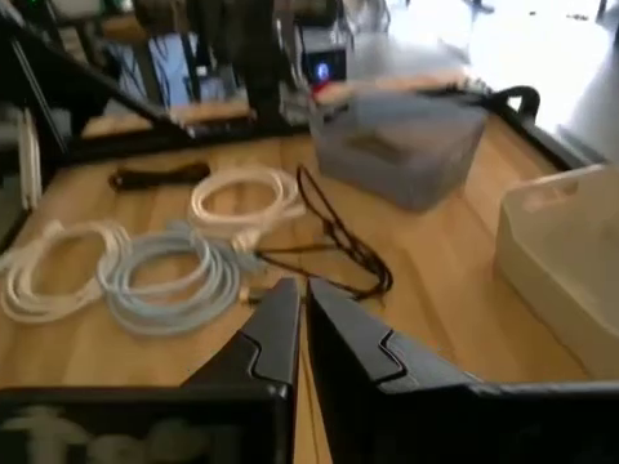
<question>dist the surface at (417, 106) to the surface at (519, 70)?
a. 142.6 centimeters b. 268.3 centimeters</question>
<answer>b. 268.3 centimeters</answer>
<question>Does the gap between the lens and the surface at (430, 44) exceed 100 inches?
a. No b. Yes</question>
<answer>b. Yes</answer>
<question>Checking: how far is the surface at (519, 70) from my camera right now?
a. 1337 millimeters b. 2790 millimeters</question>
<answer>b. 2790 millimeters</answer>
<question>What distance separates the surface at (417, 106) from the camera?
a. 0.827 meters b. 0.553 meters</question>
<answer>b. 0.553 meters</answer>
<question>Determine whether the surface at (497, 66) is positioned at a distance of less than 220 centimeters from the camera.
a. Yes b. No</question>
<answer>b. No</answer>
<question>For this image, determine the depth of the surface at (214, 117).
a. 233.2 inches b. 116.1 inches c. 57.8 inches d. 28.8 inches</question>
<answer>d. 28.8 inches</answer>
